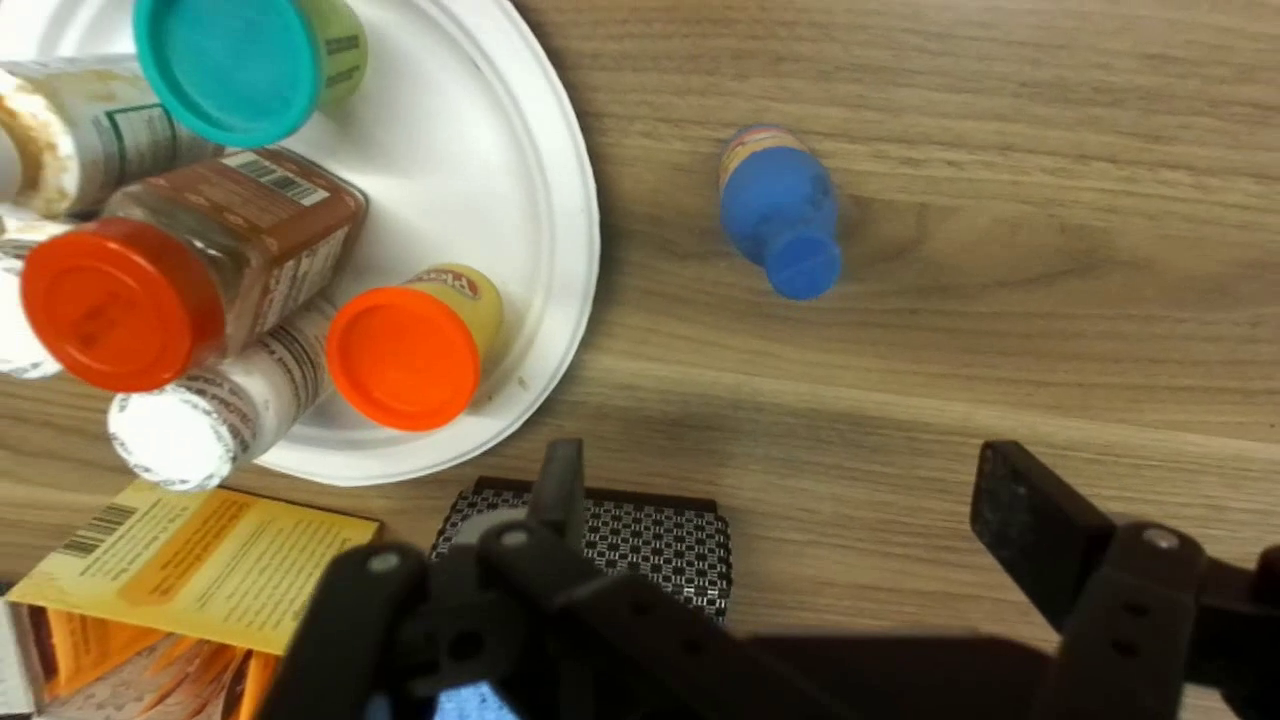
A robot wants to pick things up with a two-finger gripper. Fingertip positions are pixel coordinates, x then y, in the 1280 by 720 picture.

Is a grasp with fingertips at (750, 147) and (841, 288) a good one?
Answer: Yes

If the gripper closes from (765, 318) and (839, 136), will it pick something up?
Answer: Yes

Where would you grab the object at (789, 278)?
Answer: [[703, 248], [865, 180]]

